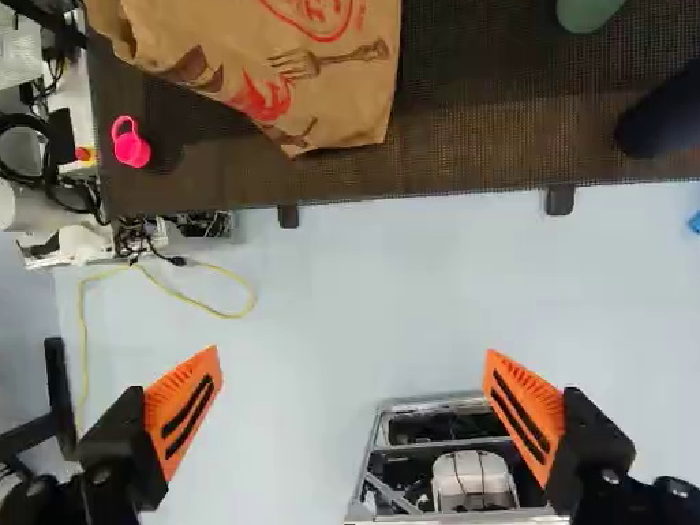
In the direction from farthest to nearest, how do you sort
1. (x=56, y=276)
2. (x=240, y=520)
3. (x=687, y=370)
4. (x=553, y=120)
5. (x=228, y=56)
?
(x=56, y=276)
(x=240, y=520)
(x=687, y=370)
(x=553, y=120)
(x=228, y=56)

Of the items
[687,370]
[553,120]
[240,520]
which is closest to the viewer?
[553,120]

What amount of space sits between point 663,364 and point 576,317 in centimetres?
30.4

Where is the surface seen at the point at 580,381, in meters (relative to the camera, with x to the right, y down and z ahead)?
(0.774, 0.399, 1.040)

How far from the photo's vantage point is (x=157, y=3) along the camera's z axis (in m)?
0.237

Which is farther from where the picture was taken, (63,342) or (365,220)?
(63,342)

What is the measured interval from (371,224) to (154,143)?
737 millimetres

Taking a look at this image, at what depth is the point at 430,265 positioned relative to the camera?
114.7 centimetres

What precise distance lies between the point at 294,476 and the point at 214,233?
3.396 ft

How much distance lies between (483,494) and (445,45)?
0.860m

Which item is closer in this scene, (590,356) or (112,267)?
(590,356)

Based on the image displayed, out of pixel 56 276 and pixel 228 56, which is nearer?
pixel 228 56

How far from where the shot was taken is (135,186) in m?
0.607

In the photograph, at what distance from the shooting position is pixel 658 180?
43.7 centimetres

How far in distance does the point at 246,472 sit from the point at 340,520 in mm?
446

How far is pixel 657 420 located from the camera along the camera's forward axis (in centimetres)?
98.7

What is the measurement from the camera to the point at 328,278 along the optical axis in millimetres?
1234

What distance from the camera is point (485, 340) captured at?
1.109 m

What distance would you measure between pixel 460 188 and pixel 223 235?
942 mm

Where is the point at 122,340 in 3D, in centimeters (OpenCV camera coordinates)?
(-103.4, 35.7, 145.5)

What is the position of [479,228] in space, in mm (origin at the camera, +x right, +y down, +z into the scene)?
(441, -112, 1106)

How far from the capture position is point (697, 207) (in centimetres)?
95.7

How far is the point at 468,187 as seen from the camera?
0.487 metres
